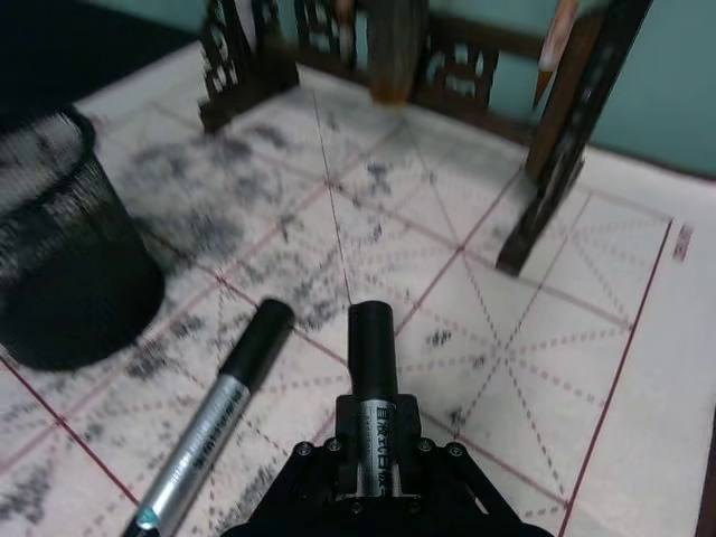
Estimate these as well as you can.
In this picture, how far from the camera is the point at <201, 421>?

7.0 inches

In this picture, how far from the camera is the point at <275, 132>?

11.9 inches

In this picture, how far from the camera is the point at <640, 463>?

6.8 inches

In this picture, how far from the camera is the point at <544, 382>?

7.6 inches

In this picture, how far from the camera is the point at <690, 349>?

7.9 inches

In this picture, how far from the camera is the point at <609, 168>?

10.8 inches

